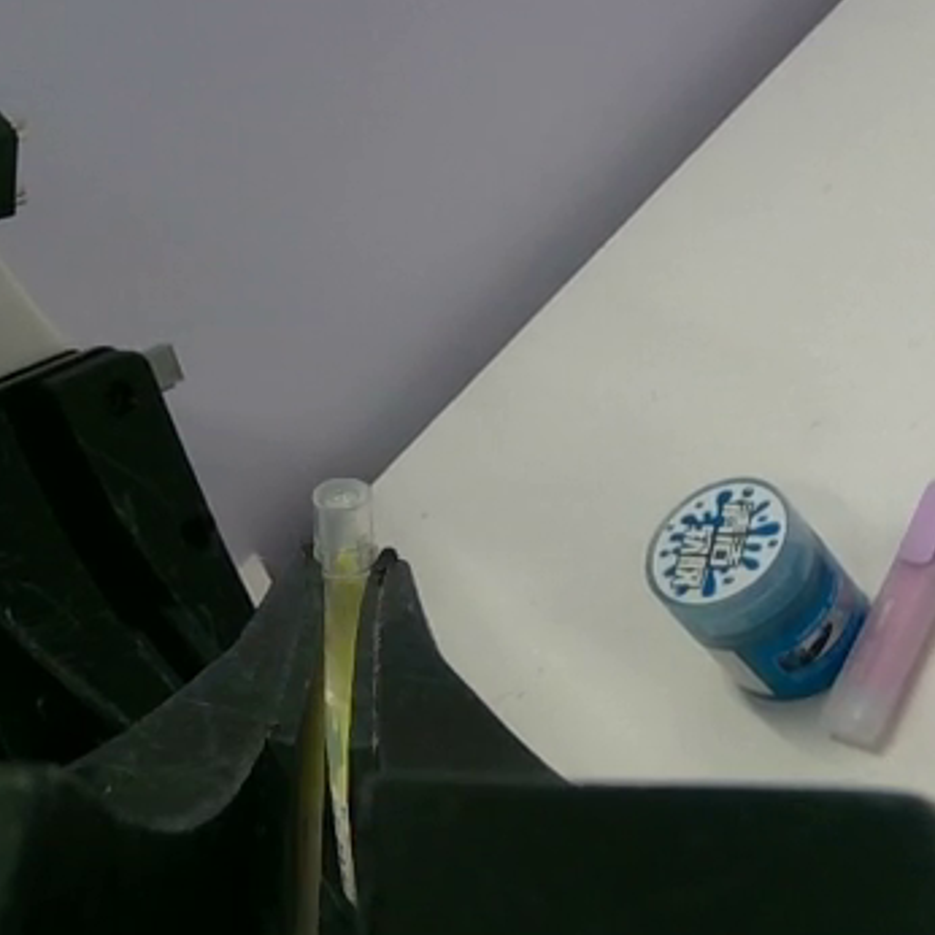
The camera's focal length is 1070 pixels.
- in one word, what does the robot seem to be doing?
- grasping
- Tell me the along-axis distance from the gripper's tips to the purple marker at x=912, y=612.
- 5.3 inches
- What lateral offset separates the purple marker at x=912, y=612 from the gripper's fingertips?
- 8.1 inches right
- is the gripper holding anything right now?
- yes, it's holding a thin, see-through tube-like thing with yellow in it.
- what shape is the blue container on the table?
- a short cylinder
